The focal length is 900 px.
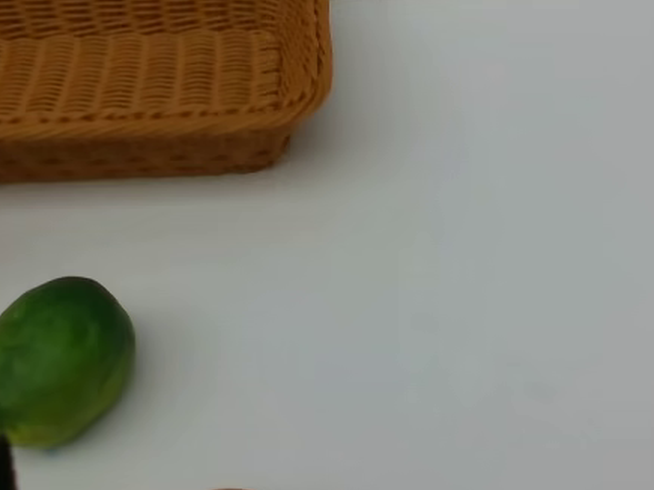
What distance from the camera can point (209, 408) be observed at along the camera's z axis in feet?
1.428

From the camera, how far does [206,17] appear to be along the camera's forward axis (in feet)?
2.117

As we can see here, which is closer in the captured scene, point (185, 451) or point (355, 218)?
point (185, 451)

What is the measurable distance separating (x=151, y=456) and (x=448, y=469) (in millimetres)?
136

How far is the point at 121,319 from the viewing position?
0.429 m

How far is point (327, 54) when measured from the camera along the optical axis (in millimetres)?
522

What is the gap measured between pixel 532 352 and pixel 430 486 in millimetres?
91

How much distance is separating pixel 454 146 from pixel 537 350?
0.160 metres

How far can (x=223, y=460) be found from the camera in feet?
1.364

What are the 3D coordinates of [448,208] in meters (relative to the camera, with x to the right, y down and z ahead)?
(0.070, -0.021, 0.524)

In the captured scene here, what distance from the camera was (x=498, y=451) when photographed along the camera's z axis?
1.354 feet

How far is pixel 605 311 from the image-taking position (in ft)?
1.531

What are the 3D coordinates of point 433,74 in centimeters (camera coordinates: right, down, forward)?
(7.2, -11.6, 61.4)

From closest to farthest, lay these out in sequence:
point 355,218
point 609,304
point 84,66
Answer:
point 609,304
point 355,218
point 84,66

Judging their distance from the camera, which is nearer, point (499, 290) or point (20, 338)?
point (20, 338)

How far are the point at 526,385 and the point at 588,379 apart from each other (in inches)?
1.17

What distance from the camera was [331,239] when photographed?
1.674ft

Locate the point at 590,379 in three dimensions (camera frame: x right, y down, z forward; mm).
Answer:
(126, 64, 438)

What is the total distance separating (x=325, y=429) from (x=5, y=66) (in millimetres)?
366

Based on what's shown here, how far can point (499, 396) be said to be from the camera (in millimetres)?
434

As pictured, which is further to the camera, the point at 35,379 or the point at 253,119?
the point at 253,119

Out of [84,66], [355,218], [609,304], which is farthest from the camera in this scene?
[84,66]

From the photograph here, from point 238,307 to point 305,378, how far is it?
2.32 inches
